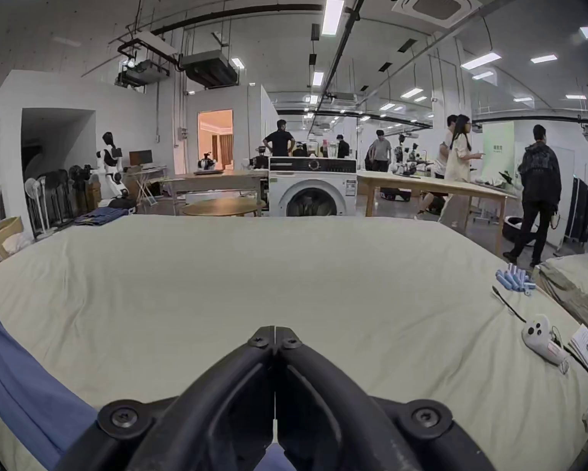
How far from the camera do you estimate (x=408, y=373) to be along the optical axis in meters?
0.24

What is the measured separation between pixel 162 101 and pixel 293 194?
5900mm

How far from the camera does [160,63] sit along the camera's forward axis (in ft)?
12.40

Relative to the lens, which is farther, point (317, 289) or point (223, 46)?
point (223, 46)

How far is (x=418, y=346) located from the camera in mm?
284

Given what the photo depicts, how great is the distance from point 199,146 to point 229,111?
4.536 ft

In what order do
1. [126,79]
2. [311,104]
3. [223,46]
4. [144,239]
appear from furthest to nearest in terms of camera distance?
[311,104] > [223,46] > [126,79] > [144,239]

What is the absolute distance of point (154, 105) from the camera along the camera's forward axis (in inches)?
179.67

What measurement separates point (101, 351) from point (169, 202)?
15.481 feet

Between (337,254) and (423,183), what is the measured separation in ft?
3.77

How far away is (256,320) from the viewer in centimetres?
34.9

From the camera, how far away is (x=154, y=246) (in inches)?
24.14

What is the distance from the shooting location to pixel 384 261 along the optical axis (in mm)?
575

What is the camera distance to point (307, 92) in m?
7.21

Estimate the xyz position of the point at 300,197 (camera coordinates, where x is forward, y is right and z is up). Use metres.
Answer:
(1.451, 0.047, 0.257)

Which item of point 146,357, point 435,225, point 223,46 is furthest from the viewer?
point 223,46

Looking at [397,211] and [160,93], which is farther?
[160,93]

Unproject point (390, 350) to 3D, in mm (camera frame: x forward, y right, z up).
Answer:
(284, 150, -173)

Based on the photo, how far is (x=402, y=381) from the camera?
0.750 ft

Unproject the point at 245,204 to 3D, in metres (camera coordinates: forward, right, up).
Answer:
(1.844, -0.422, 0.267)

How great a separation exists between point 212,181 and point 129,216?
64.8cm

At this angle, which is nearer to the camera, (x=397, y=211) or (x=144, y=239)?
(x=144, y=239)

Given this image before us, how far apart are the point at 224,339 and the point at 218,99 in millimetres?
6793
